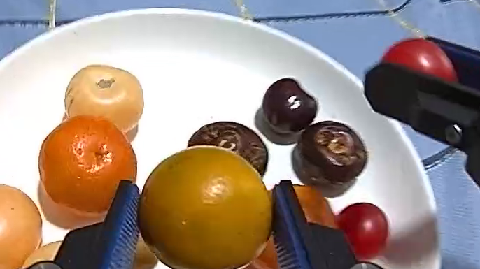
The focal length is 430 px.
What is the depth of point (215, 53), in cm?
27.9
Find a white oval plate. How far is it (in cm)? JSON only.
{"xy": [203, 66], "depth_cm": 27.7}
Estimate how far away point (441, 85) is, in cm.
11.5
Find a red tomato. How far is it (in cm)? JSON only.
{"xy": [363, 224], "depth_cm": 18.9}
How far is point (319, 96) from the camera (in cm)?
26.4
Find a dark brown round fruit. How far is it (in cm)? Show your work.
Position in the image: (231, 135)
Edges: (199, 128), (268, 155)
Size in pixels = √((268 - 199)² + (155 - 128)²) = 74 px
Real size ≈ 3.9 cm
Depth = focal length × real size / size in pixels = 430 × 3.9 / 74 = 22.7 cm
